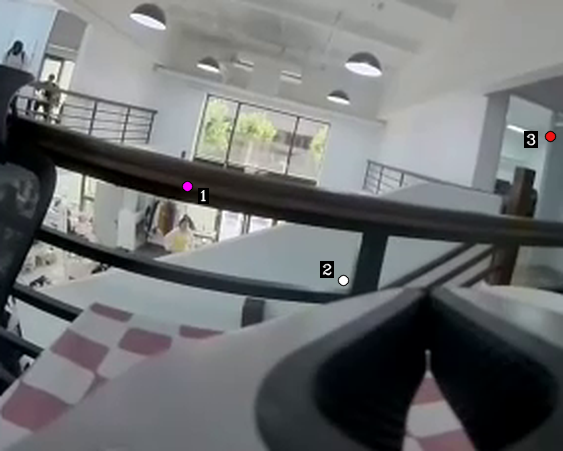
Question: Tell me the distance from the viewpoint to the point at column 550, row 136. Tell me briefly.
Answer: Looks like 2.82 m.

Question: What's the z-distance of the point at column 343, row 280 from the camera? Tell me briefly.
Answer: Roughly 2.14 m.

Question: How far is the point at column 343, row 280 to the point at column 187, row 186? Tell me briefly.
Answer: approx 1.70 m

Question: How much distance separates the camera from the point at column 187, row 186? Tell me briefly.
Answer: 0.62 m from the camera.

